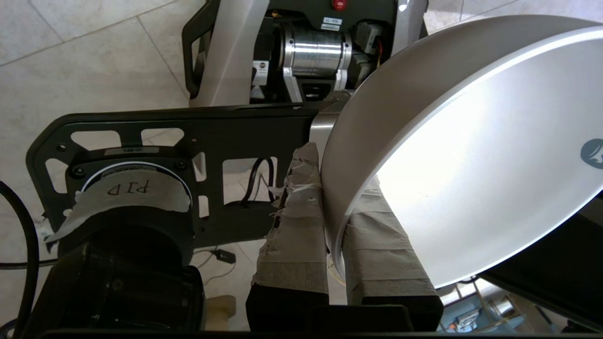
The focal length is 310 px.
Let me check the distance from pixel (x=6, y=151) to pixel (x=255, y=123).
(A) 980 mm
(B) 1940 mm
(A)
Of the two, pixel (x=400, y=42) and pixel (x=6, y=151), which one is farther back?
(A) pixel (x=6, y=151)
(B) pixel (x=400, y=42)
(A)
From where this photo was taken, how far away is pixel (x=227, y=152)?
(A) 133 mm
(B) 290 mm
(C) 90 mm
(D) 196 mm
(B)
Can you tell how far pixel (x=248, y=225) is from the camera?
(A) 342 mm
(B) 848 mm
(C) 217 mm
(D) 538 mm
(A)
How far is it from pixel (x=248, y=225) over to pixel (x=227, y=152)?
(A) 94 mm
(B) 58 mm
(A)
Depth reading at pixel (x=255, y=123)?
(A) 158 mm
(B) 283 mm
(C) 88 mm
(B)
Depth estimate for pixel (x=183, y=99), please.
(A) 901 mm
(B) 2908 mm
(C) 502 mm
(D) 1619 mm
(A)
